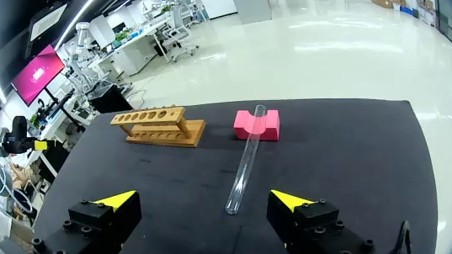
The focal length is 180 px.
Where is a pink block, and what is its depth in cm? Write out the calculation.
Pixel: (267, 124)
Endpoints: (234, 125), (279, 125)
Apparent size = 279 − 234 = 45 px
True size ≈ 8.0 cm
Depth = focal length × true size / apparent size = 180 × 8.0 / 45 = 32.0 cm
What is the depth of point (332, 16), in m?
2.31
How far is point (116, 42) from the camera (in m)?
3.25
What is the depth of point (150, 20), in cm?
384.0
